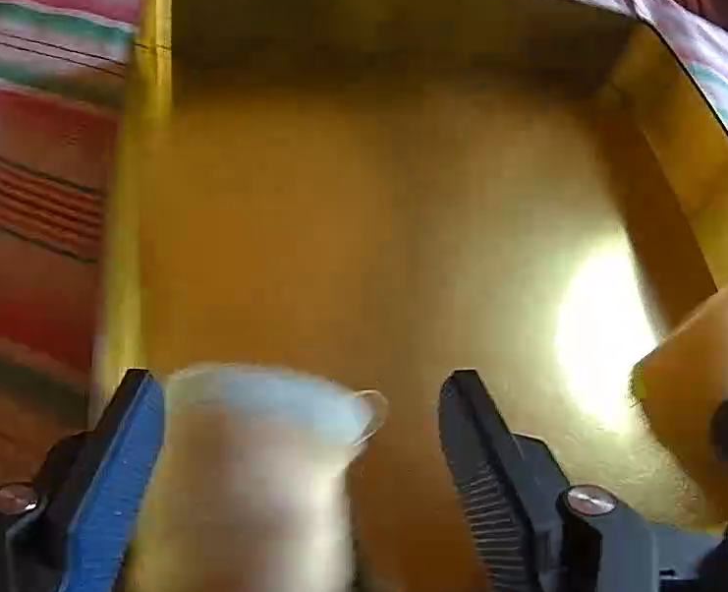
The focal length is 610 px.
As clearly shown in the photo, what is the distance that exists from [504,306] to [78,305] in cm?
16.4

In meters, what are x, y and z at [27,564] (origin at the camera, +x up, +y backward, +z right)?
(-0.037, -0.066, -0.043)

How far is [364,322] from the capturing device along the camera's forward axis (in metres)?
0.22

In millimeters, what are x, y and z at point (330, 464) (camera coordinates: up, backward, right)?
(-45, -155, -8)

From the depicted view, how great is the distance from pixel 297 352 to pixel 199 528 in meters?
0.09

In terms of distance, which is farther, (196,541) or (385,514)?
(385,514)

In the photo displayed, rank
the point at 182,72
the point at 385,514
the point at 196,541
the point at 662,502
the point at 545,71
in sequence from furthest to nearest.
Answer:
the point at 545,71 > the point at 182,72 > the point at 662,502 > the point at 385,514 > the point at 196,541

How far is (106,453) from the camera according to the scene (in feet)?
0.29

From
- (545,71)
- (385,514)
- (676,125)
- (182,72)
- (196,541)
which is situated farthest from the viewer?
(545,71)

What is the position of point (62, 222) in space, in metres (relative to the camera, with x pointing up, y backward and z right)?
(0.026, -0.212, -0.116)

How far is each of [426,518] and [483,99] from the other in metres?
0.21

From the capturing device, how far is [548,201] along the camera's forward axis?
10.94 inches

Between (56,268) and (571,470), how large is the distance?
0.673ft

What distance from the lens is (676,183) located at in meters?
0.30

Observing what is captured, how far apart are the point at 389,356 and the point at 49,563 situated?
160 millimetres

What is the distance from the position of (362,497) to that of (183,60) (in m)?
0.21

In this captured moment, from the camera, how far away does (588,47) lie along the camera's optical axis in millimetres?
309

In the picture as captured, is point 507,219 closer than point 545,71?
Yes

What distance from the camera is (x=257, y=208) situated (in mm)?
236

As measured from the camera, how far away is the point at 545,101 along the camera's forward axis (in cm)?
31.6

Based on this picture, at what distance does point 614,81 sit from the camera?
0.33 m

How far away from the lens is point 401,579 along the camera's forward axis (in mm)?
182

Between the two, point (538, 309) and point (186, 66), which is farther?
point (186, 66)
